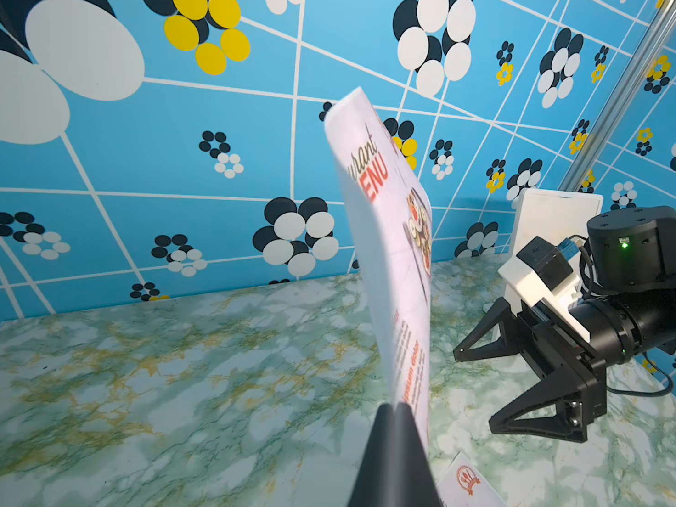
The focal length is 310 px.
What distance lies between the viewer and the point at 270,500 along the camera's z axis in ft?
1.265

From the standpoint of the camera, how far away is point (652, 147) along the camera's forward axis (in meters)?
0.584

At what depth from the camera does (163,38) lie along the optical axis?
0.385 meters

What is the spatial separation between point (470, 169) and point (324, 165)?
32.9 cm

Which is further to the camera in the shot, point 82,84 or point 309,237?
point 309,237

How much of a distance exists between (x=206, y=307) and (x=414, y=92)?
0.500 m

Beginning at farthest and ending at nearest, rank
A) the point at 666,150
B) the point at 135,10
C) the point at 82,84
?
the point at 666,150, the point at 82,84, the point at 135,10

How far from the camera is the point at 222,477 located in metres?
0.398

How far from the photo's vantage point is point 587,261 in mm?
272

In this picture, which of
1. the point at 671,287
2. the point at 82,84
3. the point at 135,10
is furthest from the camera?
the point at 82,84

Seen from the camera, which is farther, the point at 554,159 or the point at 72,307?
the point at 554,159

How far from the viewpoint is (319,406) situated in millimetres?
474

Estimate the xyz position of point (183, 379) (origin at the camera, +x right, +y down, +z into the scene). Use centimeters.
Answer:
(-21.4, 16.6, 48.4)

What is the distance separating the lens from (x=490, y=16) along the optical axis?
0.457 metres

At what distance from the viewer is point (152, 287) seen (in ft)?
1.893

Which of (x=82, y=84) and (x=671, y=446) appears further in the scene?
(x=671, y=446)

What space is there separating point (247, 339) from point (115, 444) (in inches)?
7.40

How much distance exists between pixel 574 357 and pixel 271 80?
1.523 feet

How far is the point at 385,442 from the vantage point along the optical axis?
76 mm

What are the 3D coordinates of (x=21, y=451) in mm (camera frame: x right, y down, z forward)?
(-338, 201, 405)

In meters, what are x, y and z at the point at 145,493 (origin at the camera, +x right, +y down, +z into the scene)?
(-0.205, 0.245, 0.383)

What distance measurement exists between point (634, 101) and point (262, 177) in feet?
2.733

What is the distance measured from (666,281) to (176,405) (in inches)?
22.43
